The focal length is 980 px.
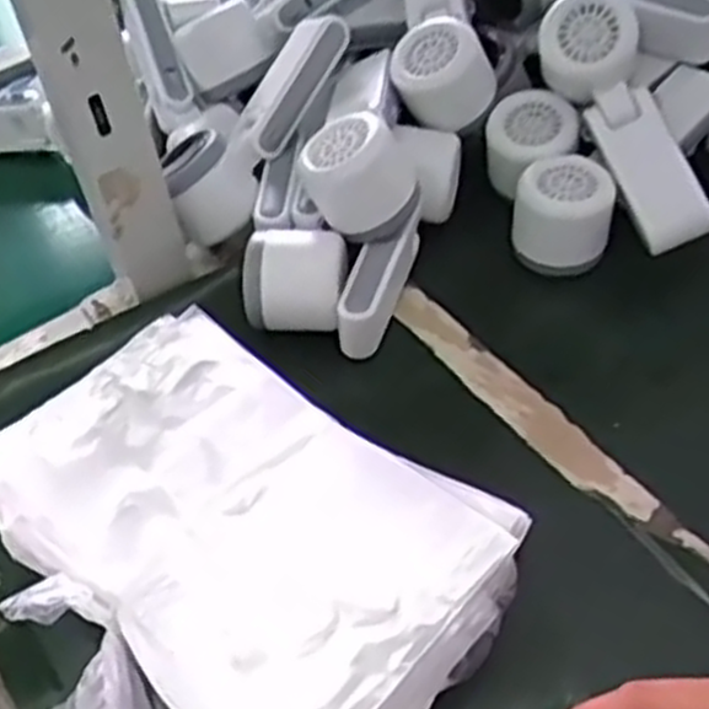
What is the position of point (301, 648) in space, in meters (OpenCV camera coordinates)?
(-0.022, 0.124, 0.406)

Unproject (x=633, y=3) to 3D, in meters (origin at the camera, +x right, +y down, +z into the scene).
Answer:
(0.169, -0.213, 0.607)

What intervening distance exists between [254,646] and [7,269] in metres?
0.562

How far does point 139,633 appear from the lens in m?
0.418

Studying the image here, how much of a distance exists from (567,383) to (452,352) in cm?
7.1

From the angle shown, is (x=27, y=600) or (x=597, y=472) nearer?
(x=27, y=600)

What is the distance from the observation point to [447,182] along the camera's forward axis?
62.9cm

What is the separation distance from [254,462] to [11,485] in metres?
0.116

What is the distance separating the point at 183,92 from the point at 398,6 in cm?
16.3

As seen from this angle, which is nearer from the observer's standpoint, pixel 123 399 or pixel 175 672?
pixel 175 672

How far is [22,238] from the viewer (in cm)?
83.0

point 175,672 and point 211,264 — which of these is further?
point 211,264

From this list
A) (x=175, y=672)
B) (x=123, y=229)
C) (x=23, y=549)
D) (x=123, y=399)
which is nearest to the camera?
(x=175, y=672)

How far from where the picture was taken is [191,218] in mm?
626

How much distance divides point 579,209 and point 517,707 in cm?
28.7

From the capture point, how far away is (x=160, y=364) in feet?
1.674

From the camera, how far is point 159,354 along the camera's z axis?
20.18 inches

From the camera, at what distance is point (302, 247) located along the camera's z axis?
1.867 feet

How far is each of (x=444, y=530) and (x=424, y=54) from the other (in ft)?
1.057

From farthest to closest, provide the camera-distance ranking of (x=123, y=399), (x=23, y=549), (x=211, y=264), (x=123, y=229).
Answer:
(x=211, y=264), (x=123, y=229), (x=123, y=399), (x=23, y=549)

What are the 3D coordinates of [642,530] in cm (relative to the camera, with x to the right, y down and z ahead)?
(14.5, 8.9, 49.2)

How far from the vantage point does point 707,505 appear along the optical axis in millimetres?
495

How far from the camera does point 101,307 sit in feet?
2.047
